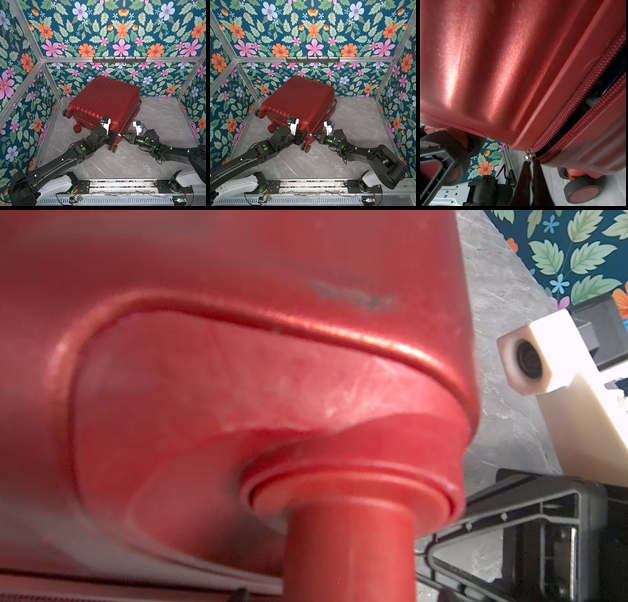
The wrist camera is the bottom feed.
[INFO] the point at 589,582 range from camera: 0.137 metres
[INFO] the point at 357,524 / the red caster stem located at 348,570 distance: 0.007 metres
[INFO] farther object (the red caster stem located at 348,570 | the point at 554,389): the point at 554,389
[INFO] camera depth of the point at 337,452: 0.057 metres
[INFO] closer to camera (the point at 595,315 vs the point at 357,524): the point at 357,524
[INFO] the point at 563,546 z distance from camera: 0.143 metres
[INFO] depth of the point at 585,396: 0.157 metres
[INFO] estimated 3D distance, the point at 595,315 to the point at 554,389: 0.038 metres
